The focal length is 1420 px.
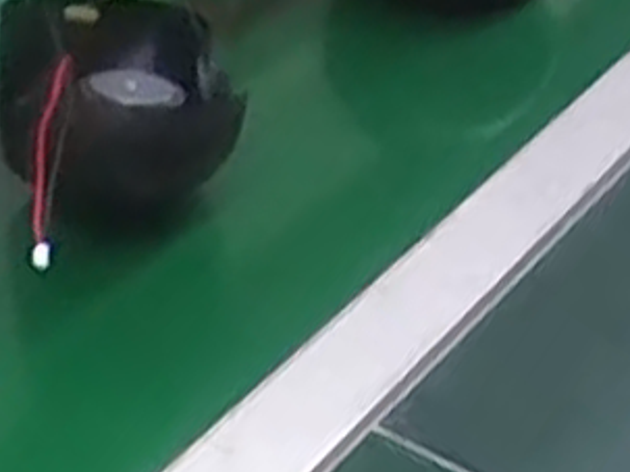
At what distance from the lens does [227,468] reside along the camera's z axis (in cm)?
48.0

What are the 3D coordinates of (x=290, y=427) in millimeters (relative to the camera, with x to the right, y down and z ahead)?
(-8, 65, 485)

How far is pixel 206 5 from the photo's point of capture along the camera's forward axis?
0.836m

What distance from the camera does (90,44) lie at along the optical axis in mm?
647

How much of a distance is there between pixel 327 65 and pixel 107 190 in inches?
11.01

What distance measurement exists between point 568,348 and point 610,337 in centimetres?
1.7

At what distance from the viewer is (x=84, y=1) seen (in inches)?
24.46

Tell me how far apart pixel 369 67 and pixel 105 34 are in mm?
207

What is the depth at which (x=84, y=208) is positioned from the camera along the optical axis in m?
0.565

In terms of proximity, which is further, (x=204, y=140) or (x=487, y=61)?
(x=487, y=61)

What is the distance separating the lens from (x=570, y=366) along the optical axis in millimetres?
576

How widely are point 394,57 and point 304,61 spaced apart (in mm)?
55

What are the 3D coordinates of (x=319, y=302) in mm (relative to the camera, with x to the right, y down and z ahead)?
(3, 42, 902)

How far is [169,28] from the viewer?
617 mm

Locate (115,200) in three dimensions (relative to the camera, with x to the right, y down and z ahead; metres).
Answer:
(-0.080, -0.014, 0.567)

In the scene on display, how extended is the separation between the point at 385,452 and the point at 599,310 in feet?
0.518

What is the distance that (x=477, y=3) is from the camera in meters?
0.768

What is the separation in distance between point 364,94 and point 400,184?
0.200 ft

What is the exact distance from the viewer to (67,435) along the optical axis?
0.829m
